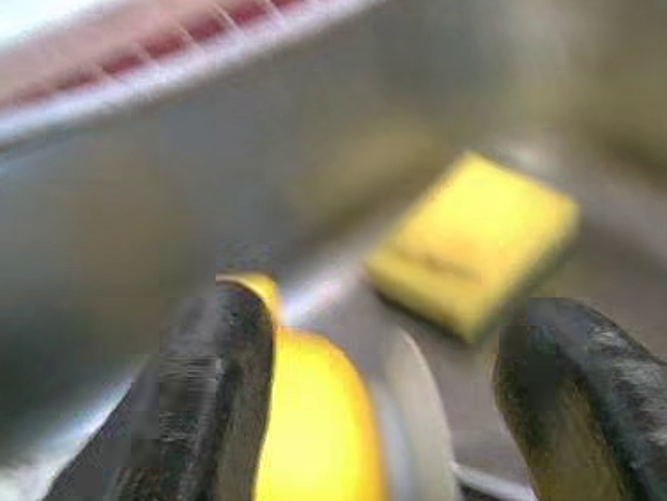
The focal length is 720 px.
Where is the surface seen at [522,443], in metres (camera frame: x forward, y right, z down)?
(0.096, 0.026, 0.026)

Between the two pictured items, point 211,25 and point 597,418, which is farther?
point 211,25

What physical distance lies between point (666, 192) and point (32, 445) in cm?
31.4

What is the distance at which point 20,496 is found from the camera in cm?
23.0

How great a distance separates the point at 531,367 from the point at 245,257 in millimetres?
259

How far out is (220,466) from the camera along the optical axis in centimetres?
6.6

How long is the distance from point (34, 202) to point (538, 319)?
230 mm

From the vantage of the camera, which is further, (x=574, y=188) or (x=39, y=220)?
(x=574, y=188)

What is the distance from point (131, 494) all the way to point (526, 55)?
0.343 m

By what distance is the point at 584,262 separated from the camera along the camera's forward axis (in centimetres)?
36.9

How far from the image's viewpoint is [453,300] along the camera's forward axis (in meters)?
0.337

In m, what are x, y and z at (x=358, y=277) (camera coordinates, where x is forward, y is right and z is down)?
(0.370, 0.013, 0.014)

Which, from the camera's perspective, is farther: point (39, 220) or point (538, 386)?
point (39, 220)

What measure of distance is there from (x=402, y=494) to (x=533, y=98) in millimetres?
236

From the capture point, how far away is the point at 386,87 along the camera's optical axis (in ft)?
1.122

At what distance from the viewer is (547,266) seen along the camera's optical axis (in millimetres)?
366

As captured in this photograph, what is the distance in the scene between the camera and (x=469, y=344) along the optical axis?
34.6 centimetres

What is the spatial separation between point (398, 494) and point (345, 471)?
0.078 ft

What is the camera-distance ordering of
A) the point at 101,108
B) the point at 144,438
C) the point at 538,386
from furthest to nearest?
the point at 101,108
the point at 538,386
the point at 144,438

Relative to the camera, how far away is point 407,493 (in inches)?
8.68

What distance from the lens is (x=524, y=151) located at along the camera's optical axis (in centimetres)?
39.3

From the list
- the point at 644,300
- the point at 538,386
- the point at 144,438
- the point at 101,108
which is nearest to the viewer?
the point at 144,438

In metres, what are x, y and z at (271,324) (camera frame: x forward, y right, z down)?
(0.100, -0.009, 0.010)
